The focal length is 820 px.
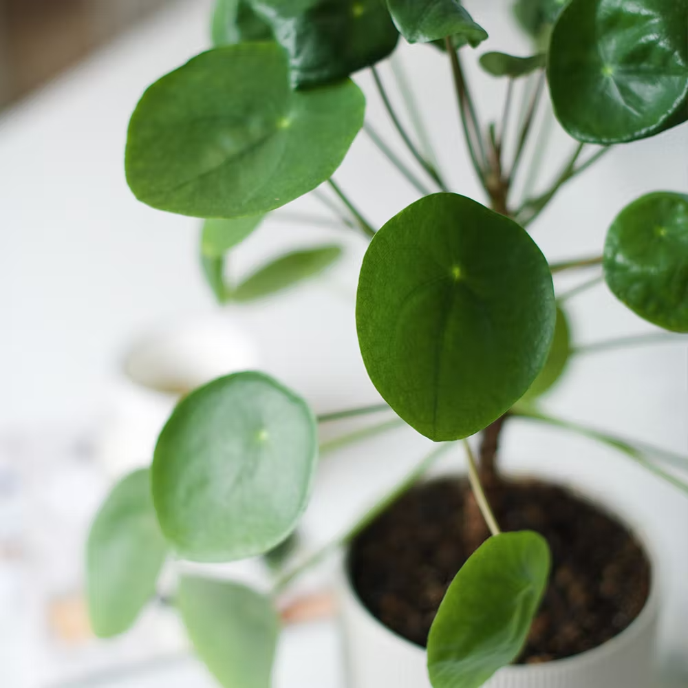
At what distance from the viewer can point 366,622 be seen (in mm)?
527

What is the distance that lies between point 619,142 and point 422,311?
135 mm

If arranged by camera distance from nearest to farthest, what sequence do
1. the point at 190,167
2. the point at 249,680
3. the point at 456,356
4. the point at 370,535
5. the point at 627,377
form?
the point at 456,356 < the point at 190,167 < the point at 249,680 < the point at 370,535 < the point at 627,377

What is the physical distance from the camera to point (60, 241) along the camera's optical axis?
120 centimetres

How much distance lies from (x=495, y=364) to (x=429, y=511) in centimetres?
34

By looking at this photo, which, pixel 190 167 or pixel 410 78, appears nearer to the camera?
pixel 190 167

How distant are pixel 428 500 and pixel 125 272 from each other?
66 centimetres

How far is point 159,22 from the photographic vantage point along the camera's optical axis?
143 cm

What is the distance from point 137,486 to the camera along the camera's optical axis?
0.53 metres

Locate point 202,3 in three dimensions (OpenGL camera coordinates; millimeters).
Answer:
(-243, 585, -1419)

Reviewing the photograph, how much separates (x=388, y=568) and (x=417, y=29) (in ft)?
1.28

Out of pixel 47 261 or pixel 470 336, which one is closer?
pixel 470 336

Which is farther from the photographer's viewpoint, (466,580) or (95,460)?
(95,460)

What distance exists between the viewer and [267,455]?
0.45m

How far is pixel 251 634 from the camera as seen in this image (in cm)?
52

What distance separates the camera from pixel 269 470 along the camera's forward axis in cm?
45

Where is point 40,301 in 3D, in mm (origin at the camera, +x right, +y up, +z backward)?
(-421, 59, -1144)

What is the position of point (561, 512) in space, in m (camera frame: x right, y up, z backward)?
(0.17, -0.13, -0.64)

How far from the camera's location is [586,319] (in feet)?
2.60

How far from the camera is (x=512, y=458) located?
0.93 metres

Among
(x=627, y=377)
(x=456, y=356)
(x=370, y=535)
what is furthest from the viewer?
(x=627, y=377)

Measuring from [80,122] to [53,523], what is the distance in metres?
0.72

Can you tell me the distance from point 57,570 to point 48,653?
0.09 meters
